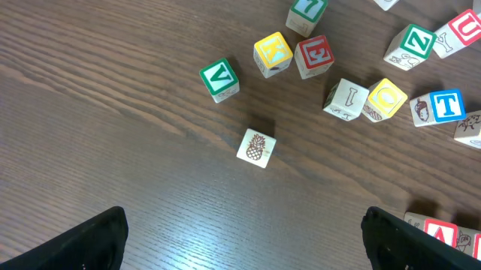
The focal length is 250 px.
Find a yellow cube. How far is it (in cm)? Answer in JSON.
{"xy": [386, 98], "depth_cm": 23.6}
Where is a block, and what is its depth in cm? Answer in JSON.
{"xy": [273, 52], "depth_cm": 24.2}
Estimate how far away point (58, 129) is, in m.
0.270
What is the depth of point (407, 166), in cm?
25.7
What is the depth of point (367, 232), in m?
0.089
